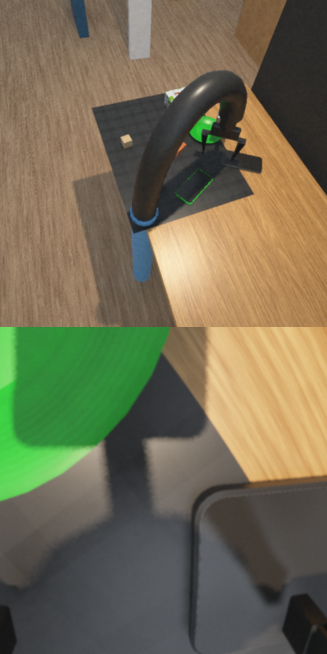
the phone located at (315, 550) depth (from camera) = 12.6cm.
the point at (240, 619) distance from lens = 13.1cm.
estimated depth of the point at (48, 619) = 12.9cm.
the point at (124, 615) to the phone located at (315, 550) dist = 8.1cm.
true distance the point at (32, 595) to the point at (124, 572) = 3.8cm.
the point at (124, 615) distance from viewpoint = 13.2cm.
